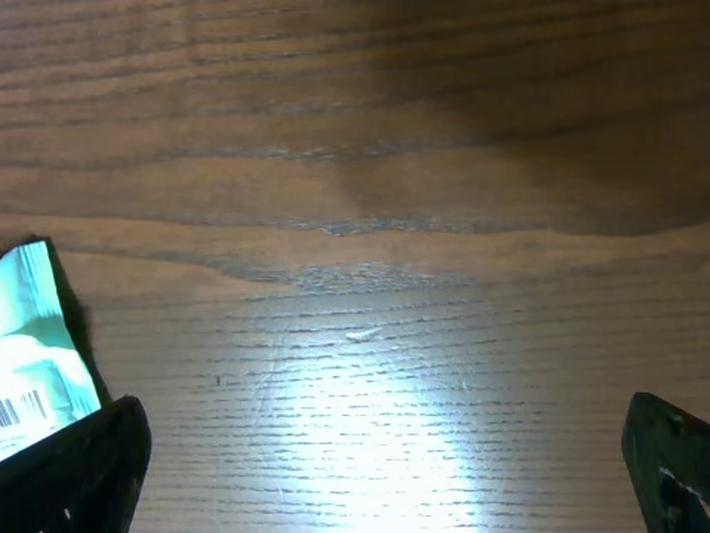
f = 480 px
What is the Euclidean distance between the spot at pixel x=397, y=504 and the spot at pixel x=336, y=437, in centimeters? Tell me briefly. ~3.6 centimetres
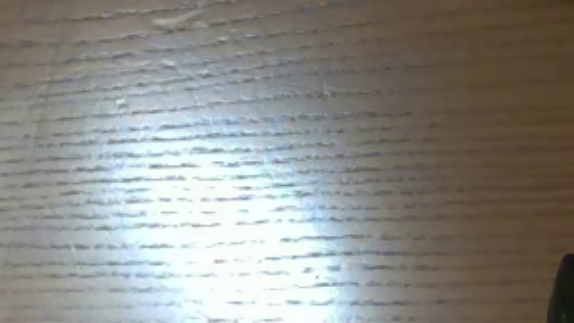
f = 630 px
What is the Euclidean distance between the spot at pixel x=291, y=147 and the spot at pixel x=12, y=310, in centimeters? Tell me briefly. ~10.3 centimetres
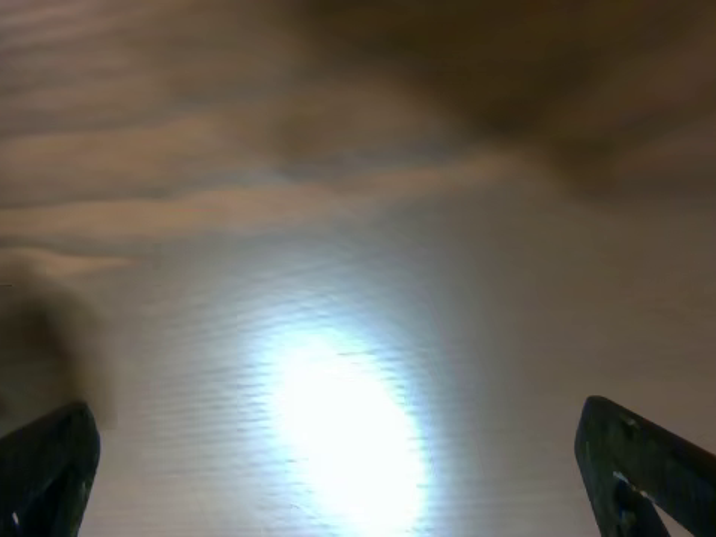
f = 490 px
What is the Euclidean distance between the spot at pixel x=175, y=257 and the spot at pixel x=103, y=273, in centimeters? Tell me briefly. ~3.0 centimetres
